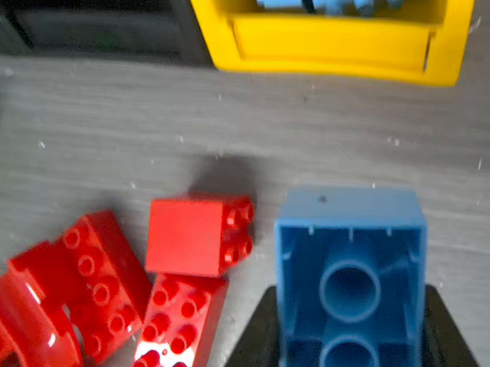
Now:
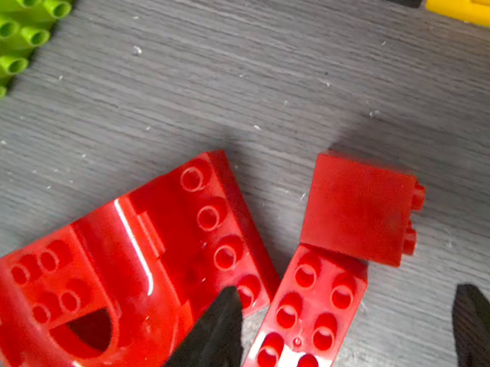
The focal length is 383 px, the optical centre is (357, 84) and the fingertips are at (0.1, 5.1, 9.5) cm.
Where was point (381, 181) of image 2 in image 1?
[200, 211]
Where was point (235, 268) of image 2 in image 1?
[111, 301]
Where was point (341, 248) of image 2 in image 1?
[181, 271]
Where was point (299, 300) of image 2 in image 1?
[165, 318]
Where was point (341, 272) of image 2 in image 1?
[191, 289]
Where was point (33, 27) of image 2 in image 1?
out of view
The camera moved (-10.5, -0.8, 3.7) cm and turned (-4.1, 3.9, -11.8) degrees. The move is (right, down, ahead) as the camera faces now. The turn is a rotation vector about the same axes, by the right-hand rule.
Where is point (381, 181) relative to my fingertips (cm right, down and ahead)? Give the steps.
Match in image 1: (200, 211)
Lens distortion: small
Corrected for the turn = (200, 211) rotated by (4.1, -3.9, 11.8) degrees = (151, 147)
Shift in x = 151 − 381 = -230 px
Pixels from centre = 151 − 357 = -206 px
Depth = (focal length × move right − pixels from centre × move ahead) ÷ shift = (383 × (-10.5) − (-206) × 3.7) ÷ (-230) = (-4021.5 − (-762.2)) ÷ (-230) = -3259.3 ÷ (-230) = 14.2 cm
Right of the camera ≈ 0.9 cm
Down from the camera ≈ 3.3 cm
From the fingertips = (right, down, depth) − fingertips = (0.9, 3.3, 14.2) − (0.1, 5.1, 9.5) = (0.8, -1.8, 4.7) cm
Between the fingers? no
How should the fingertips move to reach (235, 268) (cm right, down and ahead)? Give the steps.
Match in image 1: (111, 301)
Lens distortion: small
Corrected for the turn = (111, 301) rotated by (4.1, -3.9, 11.8) degrees = (44, 219)
Shift in x = 44 − 235 = -191 px
Pixels from centre = 44 − 357 = -313 px
Depth = (focal length × move right − pixels from centre × move ahead) ÷ shift = (383 × (-10.5) − (-313) × 3.7) ÷ (-191) = (-4021.5 − (-1158.1)) ÷ (-191) = -2863.4 ÷ (-191) = 15.0 cm
Right of the camera ≈ -4.8 cm
Down from the camera ≈ 6.7 cm
From the fingertips = (right, down, depth) − fingertips = (-4.8, 6.7, 15.0) − (0.1, 5.1, 9.5) = (-4.9, 1.6, 5.5) cm
Between the fingers? no
